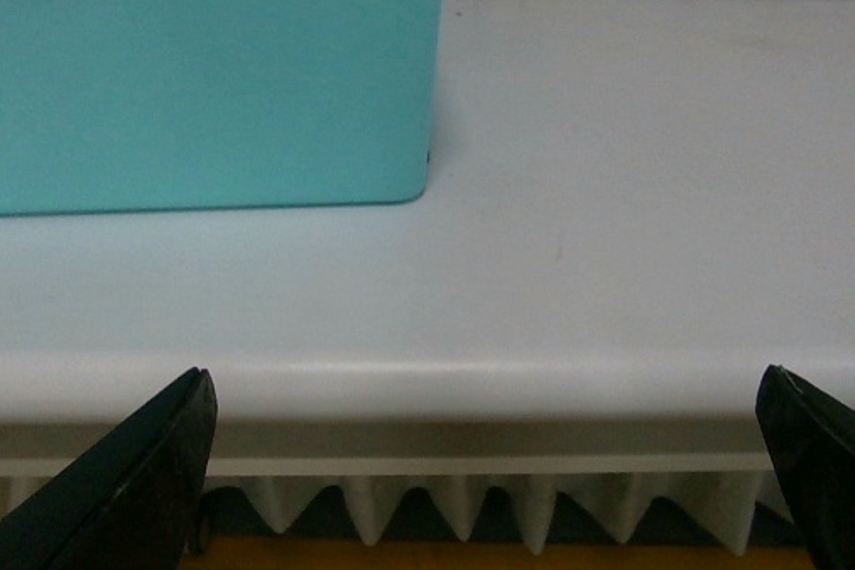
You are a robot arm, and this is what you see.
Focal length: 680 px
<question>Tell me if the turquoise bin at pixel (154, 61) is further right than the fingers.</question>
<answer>No.</answer>
